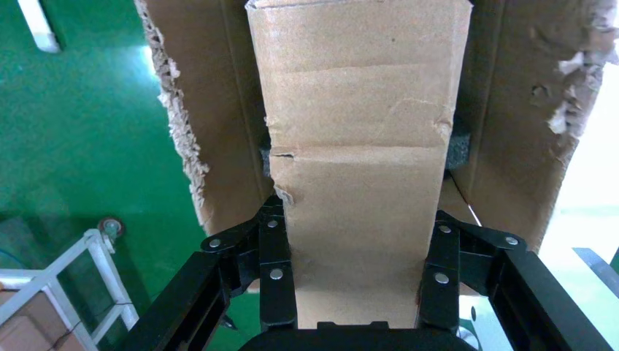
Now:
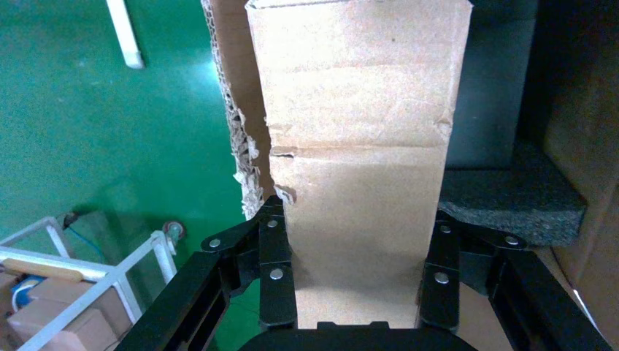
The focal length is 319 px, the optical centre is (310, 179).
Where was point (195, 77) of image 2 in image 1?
[123, 62]
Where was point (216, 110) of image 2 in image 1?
[150, 100]
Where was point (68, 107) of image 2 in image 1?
out of view
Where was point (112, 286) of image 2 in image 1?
[40, 291]
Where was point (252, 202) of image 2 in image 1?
[180, 127]
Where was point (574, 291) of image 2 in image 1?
[466, 208]
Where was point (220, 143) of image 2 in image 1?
[155, 131]
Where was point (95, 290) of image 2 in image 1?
[21, 297]
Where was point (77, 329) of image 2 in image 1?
[1, 339]
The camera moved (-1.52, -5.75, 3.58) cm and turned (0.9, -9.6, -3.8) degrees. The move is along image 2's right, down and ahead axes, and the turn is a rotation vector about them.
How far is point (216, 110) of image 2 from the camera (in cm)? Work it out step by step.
In image 1: (150, 100)
Lens distortion: small
With the camera's turn undone = (150, 100) rotated by (-0.9, 9.6, 3.8) degrees = (218, 102)
Parallax in y = 102 − 110 = -8 px, too small to triangulate
Estimated depth ≈ 124.7 cm
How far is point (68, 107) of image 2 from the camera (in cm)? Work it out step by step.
In image 1: out of view, so can't triangulate
Estimated depth ≈ 146.0 cm
